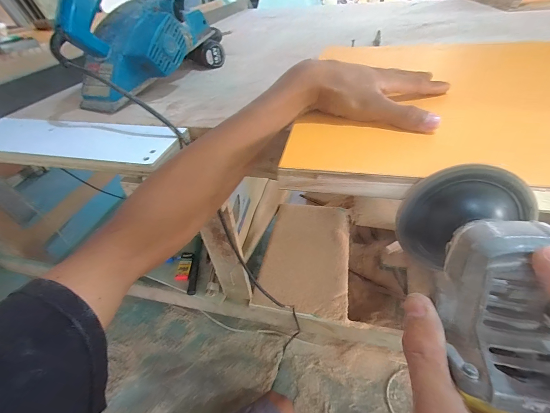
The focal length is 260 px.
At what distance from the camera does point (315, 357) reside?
33.05 inches

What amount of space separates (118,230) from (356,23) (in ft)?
2.683

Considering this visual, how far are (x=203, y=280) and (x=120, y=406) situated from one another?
44.1 cm

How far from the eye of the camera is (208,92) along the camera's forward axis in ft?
1.393

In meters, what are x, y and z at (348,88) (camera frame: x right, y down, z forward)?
(0.071, -0.114, 0.250)

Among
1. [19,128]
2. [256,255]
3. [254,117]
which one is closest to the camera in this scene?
[254,117]

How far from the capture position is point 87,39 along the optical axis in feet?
1.107

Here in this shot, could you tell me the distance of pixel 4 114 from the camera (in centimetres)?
39.2

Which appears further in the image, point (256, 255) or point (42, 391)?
point (256, 255)

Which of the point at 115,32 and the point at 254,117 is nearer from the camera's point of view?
the point at 254,117

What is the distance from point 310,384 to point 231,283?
1.322 ft

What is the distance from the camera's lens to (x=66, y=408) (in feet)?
0.602

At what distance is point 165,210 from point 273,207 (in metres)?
0.857

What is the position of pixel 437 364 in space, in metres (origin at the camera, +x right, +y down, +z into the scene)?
(0.085, 0.082, 0.135)

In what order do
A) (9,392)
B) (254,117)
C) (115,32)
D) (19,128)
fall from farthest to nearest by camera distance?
1. (19,128)
2. (115,32)
3. (254,117)
4. (9,392)

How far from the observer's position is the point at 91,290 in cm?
20.6

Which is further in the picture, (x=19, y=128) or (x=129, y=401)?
(x=129, y=401)

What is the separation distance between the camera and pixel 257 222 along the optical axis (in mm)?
1017

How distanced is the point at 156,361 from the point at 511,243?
103.8 centimetres

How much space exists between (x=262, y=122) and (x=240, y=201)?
550 millimetres

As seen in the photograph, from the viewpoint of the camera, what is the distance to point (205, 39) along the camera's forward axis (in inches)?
19.48

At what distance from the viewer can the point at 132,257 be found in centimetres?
23.2

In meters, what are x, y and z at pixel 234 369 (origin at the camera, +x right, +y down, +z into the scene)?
(-0.133, 0.528, 0.837)
